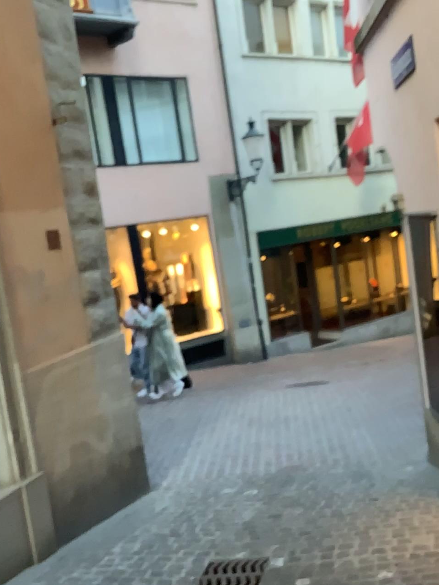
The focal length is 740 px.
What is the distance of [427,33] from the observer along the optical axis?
432 centimetres

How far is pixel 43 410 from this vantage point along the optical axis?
493 centimetres

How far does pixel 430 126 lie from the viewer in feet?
14.6

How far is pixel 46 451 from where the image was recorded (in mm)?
4907

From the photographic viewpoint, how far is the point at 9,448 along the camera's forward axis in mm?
4606

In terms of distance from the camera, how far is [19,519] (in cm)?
450

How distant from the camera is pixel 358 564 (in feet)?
12.8

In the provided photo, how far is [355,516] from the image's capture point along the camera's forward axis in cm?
471
